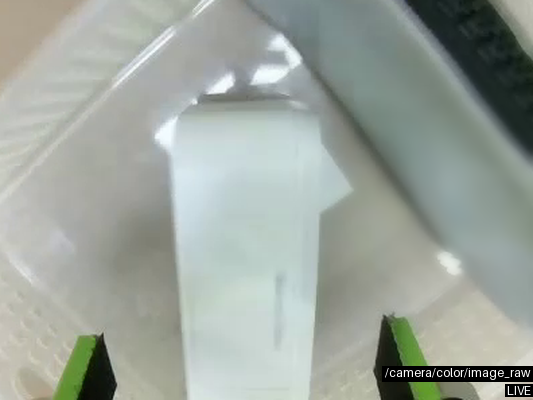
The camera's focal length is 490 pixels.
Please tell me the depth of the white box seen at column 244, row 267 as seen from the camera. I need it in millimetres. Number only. 165
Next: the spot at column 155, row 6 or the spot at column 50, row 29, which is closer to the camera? spot at column 155, row 6
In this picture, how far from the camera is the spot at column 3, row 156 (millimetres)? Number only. 188
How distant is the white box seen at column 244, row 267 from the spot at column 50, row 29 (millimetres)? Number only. 141
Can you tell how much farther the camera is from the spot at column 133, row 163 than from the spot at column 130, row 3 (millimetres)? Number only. 76
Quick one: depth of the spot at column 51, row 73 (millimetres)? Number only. 150
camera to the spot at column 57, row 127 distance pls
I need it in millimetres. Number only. 212
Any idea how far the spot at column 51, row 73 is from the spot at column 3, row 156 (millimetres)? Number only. 61
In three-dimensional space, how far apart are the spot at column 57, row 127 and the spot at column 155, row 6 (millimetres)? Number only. 82
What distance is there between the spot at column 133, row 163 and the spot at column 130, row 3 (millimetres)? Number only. 91
